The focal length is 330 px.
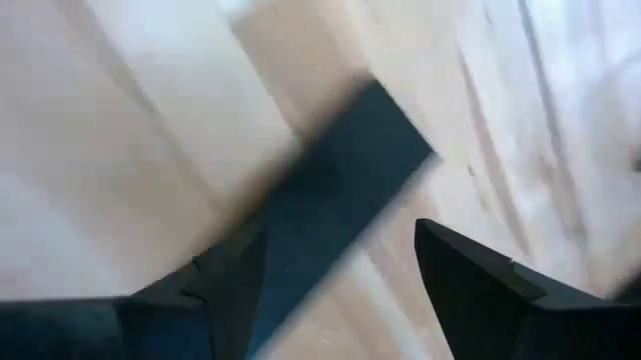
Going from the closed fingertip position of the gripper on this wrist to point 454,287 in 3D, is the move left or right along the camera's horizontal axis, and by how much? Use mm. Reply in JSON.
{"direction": "right", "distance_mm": 24}

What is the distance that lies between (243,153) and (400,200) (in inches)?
2.94

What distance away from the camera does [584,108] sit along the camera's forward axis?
0.180m

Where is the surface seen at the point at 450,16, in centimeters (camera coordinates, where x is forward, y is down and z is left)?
(13.9, -7.1, -5.8)

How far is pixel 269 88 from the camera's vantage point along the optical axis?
0.393ft

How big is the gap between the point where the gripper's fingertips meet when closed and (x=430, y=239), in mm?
27

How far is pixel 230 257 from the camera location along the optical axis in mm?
73

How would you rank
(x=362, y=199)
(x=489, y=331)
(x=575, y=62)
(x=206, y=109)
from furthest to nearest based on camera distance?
(x=575, y=62), (x=362, y=199), (x=206, y=109), (x=489, y=331)

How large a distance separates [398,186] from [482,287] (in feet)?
0.260

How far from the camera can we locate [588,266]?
21.2 cm

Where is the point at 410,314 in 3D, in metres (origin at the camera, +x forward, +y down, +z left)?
(0.166, 0.071, -0.048)

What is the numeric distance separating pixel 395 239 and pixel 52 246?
13.4cm

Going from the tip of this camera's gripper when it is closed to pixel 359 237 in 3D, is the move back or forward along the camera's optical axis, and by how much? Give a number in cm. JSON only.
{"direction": "forward", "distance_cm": 3.7}

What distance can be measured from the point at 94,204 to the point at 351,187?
0.095 meters

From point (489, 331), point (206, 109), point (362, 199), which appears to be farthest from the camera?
point (362, 199)

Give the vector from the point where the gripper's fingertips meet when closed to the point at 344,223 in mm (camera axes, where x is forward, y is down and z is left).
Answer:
(32, 1, -1)

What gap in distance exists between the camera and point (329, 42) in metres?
0.124

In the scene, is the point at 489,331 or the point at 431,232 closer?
the point at 489,331

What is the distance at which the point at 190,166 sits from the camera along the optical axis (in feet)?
0.379

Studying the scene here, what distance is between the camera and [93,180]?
0.348ft

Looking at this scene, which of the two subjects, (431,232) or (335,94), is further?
(335,94)

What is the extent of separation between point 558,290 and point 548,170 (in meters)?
0.148

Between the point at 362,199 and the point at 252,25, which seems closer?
the point at 252,25

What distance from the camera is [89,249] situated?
110mm

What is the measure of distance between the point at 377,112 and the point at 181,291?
0.104 m

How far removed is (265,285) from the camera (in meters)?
0.134

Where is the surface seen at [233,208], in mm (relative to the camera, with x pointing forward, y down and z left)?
(124, 11, 33)
